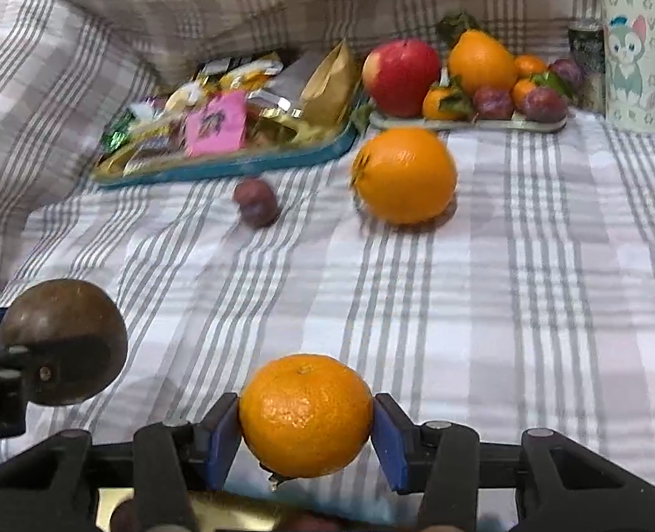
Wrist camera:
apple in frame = yes
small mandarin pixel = column 307, row 415
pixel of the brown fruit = column 65, row 340
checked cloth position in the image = column 548, row 287
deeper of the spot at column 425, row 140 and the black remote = no black remote in this image
